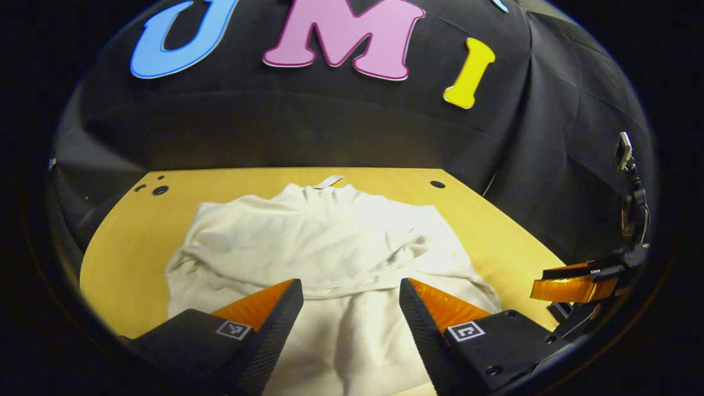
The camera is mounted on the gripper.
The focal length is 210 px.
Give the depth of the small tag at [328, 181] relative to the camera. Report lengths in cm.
54.7

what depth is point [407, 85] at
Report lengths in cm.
46.7

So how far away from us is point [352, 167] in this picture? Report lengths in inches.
25.7

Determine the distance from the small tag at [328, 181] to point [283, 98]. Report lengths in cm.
27.3

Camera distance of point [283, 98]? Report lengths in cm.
41.0

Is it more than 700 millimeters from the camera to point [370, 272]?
nope

